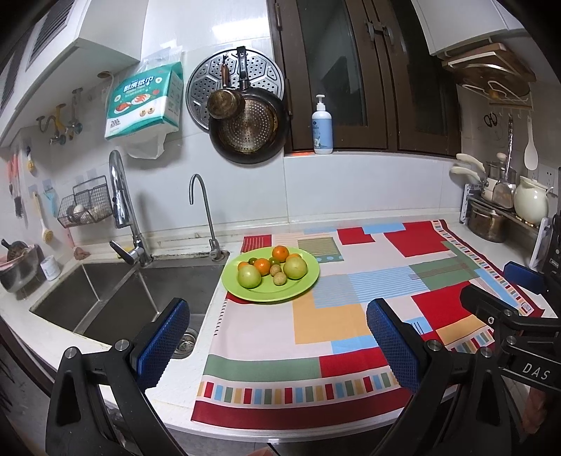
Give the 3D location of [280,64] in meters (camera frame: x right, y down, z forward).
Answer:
(0.007, -0.559, 0.528)

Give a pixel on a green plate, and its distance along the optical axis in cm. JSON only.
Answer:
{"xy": [270, 295], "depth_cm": 41.1}

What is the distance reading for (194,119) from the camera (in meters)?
0.54

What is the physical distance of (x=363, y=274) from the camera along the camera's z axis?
0.46 m

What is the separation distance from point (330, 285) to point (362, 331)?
0.453ft

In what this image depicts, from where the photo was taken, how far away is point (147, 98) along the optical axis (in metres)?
0.41

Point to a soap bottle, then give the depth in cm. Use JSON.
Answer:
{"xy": [322, 126], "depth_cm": 56.4}

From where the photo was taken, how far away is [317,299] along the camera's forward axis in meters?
0.40

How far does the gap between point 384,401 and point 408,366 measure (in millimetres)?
224

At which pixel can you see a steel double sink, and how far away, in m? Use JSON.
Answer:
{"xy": [116, 298], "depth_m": 0.465}

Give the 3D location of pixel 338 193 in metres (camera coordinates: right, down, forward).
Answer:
(0.188, -0.140, 0.643)

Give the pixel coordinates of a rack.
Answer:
[504, 212]

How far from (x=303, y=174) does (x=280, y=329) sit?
44.8cm

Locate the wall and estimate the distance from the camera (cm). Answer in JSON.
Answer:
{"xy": [245, 181], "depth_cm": 62.8}

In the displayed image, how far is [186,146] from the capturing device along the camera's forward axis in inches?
22.69

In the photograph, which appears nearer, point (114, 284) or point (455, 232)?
point (114, 284)

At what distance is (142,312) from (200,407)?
0.32 metres

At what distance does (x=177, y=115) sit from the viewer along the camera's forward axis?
495 mm

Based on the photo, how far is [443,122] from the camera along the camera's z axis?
576mm

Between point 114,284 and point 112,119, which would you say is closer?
point 112,119

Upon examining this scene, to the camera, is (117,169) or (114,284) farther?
(114,284)

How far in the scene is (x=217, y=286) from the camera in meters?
0.47

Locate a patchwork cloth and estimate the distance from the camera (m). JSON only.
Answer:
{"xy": [351, 316], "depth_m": 0.349}
